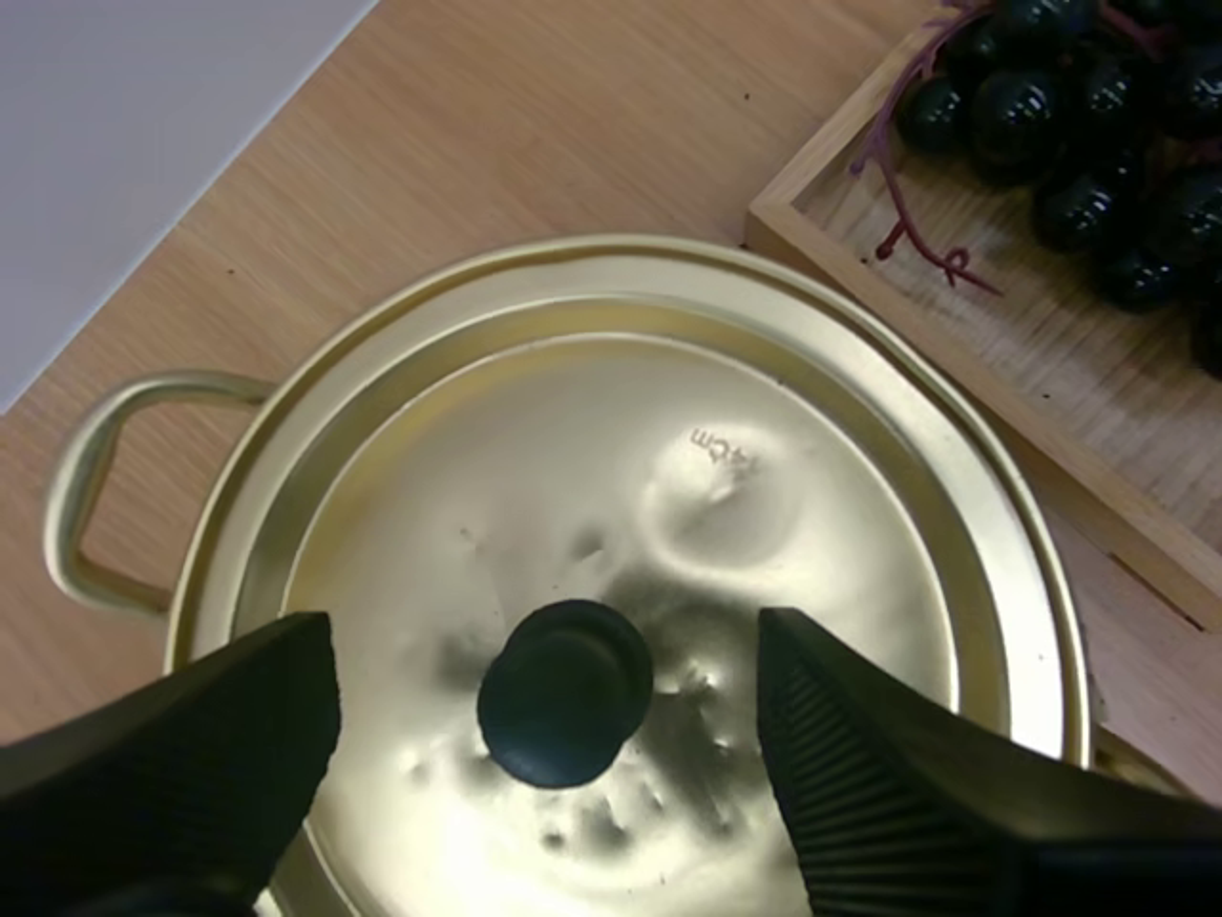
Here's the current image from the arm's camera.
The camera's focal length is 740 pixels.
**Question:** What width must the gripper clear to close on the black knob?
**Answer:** Around 2.5cm

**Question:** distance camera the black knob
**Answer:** Around 11.1cm

